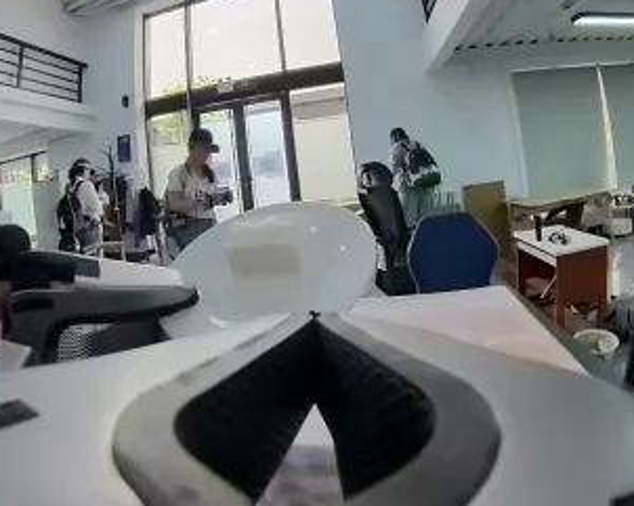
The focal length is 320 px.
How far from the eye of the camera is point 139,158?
4.471 m

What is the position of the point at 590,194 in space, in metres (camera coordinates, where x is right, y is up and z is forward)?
(3.198, 0.473, 3.005)

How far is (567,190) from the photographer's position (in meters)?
3.660

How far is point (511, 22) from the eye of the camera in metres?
2.548

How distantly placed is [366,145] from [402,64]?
48.95 inches

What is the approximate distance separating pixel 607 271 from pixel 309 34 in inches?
179.15

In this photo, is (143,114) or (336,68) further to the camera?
(143,114)

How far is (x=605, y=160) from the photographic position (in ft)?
11.687

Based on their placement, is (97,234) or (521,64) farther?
(521,64)

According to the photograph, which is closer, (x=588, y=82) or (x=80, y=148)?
(x=588, y=82)

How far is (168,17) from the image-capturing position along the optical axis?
4064 millimetres

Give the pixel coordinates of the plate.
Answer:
(278, 261)

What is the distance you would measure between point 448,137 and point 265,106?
2672mm

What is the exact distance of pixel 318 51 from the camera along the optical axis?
3981 millimetres

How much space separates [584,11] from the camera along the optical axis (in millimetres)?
1758

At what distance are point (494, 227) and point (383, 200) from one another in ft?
9.754

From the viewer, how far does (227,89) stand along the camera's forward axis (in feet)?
13.863

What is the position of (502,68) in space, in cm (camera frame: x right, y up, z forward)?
(257.5, 234.5, 340.0)
